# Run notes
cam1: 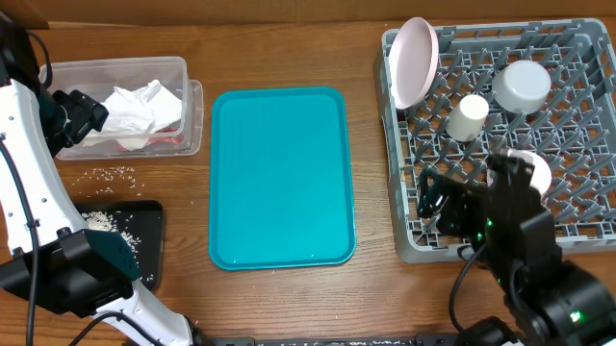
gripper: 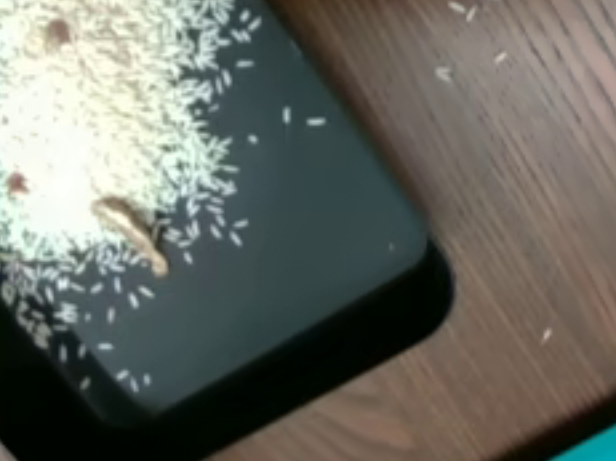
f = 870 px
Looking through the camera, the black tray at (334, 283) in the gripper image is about 34.9 cm away.
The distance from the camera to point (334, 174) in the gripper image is 33.1 cm.
